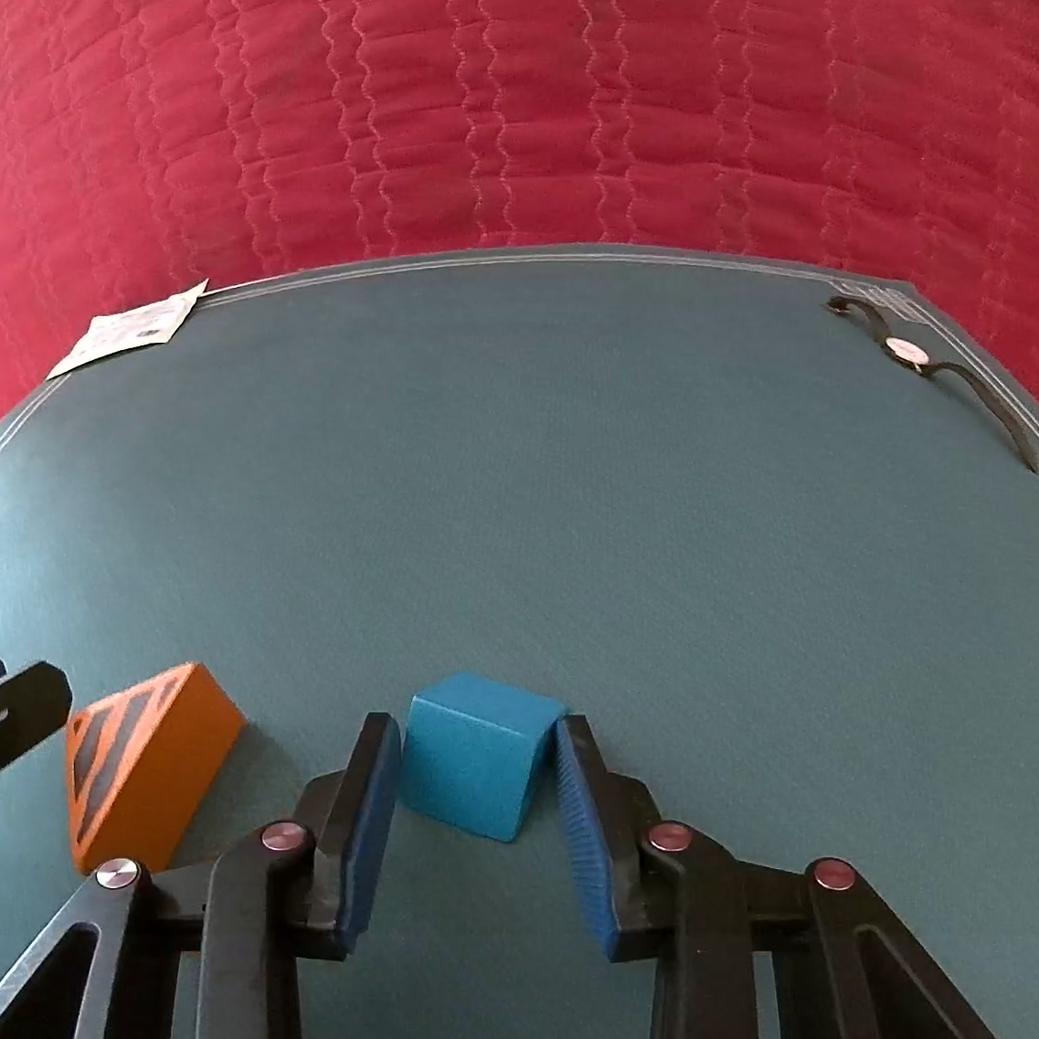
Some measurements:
The orange block at (x=143, y=752) — depth?
That's 4.3 inches.

The blue block at (x=478, y=736) from the orange block at (x=143, y=752), distance?
Looks like 3.0 inches.

Verify: width of the blue block at (x=478, y=736) > 1.8 inches?
No.

